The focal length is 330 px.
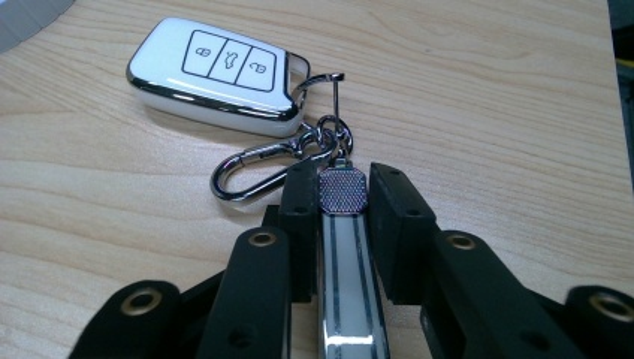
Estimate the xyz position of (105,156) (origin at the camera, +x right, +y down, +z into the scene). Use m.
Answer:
(-0.078, -0.008, 0.119)

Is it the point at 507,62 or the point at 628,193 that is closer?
the point at 628,193

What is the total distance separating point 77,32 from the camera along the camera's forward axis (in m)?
0.14

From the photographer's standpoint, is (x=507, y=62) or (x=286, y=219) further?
(x=507, y=62)

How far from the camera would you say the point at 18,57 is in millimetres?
136

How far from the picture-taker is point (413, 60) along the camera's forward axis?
14.6 centimetres

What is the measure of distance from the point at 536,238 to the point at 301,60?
111 mm

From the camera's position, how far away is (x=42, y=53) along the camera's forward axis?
13.8cm

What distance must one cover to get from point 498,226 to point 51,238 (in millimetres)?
152

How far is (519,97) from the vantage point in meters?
0.14

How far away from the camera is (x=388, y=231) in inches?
3.18

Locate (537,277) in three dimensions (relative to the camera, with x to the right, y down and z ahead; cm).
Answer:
(7.4, 3.3, 10.8)

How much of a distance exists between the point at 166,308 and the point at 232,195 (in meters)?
0.06

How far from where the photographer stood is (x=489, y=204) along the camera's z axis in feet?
0.39

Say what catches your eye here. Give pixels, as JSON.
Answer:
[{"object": "key-ring strap", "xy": [343, 225]}]

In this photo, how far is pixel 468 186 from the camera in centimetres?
12.1

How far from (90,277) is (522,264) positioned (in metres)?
0.14

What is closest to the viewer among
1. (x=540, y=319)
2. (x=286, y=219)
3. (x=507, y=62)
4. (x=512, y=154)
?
(x=540, y=319)
